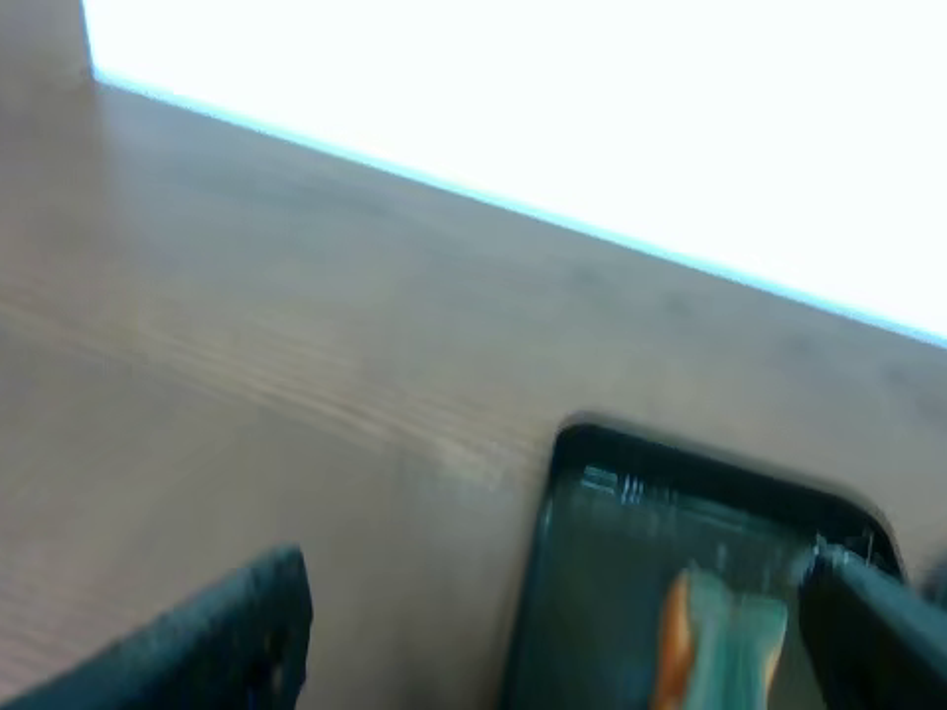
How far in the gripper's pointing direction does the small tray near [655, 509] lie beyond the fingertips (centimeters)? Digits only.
22
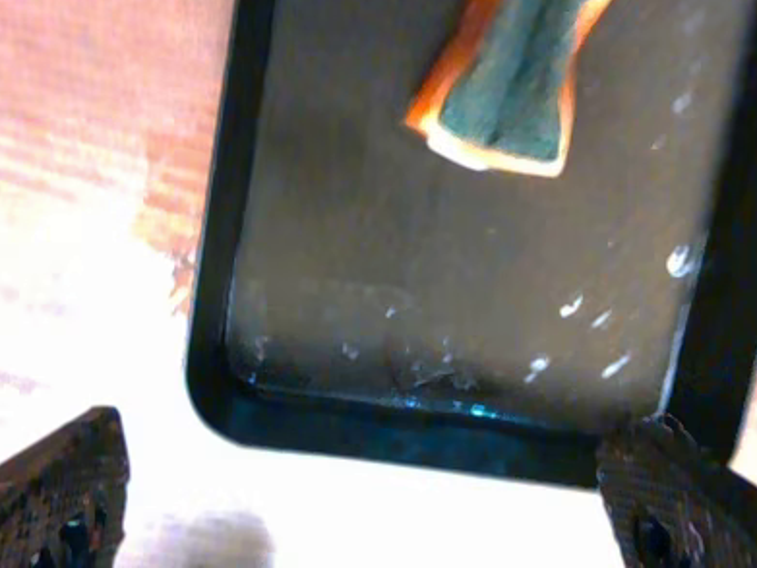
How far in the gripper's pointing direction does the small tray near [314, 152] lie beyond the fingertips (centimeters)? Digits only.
14
